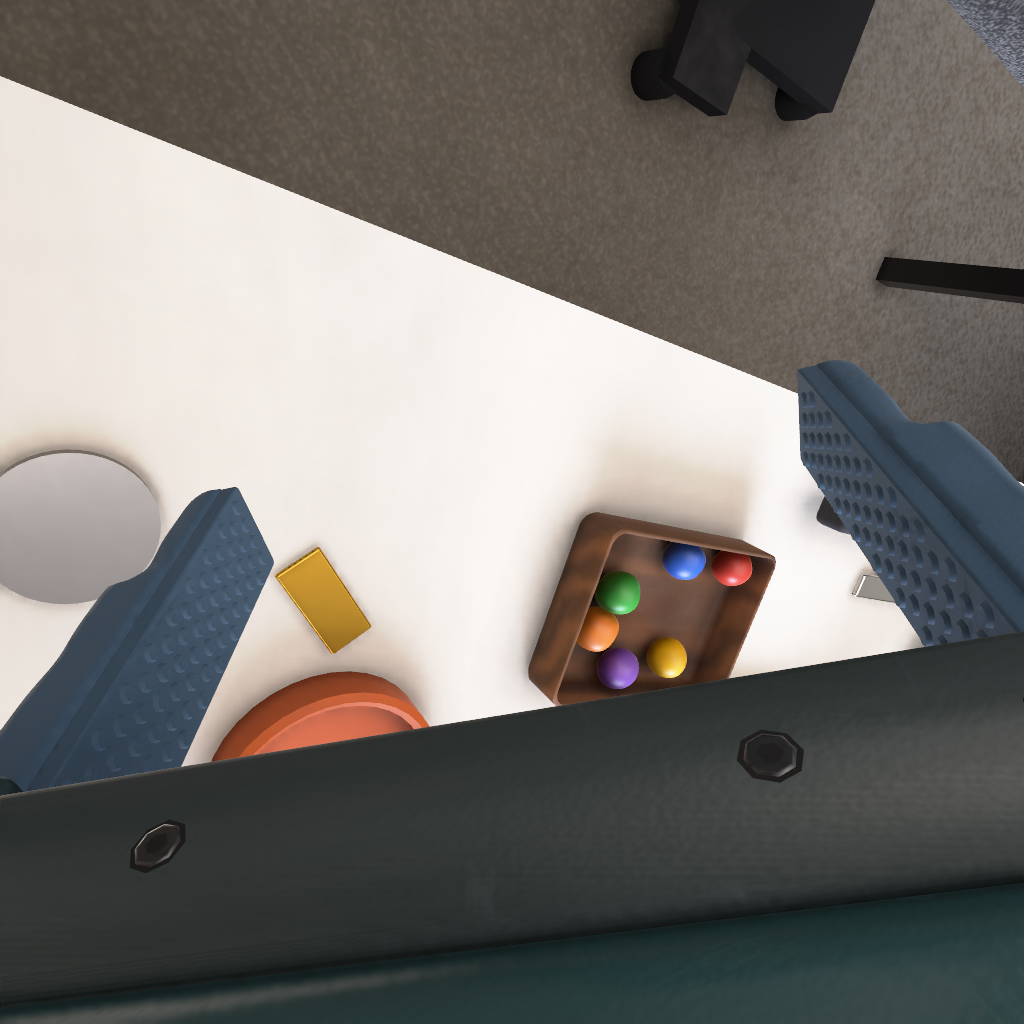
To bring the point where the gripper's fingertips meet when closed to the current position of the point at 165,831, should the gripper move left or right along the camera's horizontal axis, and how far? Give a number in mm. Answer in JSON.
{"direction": "left", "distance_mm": 30}

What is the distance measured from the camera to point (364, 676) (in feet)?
1.387

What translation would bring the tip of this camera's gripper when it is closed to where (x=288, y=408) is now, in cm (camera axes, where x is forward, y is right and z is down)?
(20.0, -10.4, -4.0)

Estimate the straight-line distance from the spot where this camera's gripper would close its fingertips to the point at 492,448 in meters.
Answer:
0.268

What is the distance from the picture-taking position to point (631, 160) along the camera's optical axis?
4.108ft

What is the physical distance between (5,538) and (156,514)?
0.185 feet

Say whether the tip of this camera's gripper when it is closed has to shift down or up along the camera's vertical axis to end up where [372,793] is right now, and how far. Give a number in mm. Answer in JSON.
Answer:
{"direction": "down", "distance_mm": 31}

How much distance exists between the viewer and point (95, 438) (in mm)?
316

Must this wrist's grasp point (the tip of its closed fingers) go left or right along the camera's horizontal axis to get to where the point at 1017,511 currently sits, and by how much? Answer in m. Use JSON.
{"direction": "right", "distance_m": 0.061}

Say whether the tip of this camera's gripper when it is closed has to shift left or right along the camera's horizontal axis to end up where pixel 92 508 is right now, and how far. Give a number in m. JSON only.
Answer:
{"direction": "left", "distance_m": 0.177}

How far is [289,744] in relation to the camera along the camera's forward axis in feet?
1.356

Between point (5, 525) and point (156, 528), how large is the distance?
0.183ft

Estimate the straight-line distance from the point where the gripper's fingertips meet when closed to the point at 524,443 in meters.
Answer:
0.278

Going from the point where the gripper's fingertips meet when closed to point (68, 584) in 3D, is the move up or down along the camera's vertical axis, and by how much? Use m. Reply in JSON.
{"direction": "down", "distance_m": 0.039}

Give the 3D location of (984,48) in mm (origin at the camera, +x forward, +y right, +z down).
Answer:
(1591, 989, -970)

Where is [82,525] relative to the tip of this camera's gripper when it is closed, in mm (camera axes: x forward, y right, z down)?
(168, -182, 14)

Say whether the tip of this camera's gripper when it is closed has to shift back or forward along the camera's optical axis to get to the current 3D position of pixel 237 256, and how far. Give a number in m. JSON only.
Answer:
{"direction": "forward", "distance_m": 0.167}

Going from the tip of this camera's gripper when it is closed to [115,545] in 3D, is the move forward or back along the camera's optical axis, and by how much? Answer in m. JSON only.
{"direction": "forward", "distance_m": 0.178}

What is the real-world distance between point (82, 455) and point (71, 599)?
0.065 m

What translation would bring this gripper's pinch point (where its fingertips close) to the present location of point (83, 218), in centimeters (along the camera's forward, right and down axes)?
(13.5, -16.3, -10.3)
